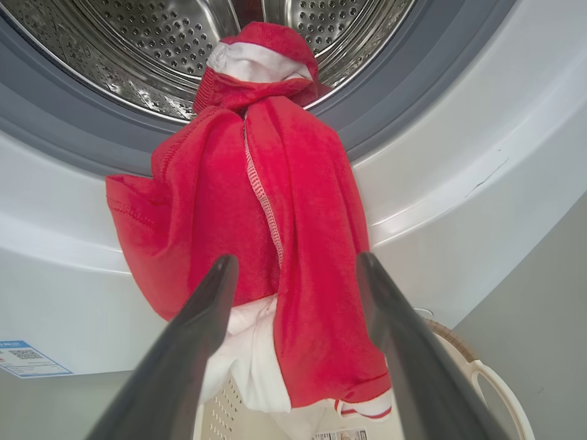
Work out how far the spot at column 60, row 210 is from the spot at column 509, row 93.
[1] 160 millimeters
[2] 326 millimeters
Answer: [2]
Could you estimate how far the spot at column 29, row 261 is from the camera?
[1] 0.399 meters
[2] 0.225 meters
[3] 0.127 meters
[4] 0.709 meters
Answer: [2]
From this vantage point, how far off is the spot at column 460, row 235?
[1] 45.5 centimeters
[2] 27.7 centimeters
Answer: [2]
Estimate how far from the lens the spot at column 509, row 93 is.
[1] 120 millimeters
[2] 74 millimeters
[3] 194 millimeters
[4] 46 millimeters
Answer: [3]
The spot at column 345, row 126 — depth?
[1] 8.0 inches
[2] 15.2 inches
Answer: [1]
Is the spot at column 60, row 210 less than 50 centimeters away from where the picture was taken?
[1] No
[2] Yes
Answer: [2]
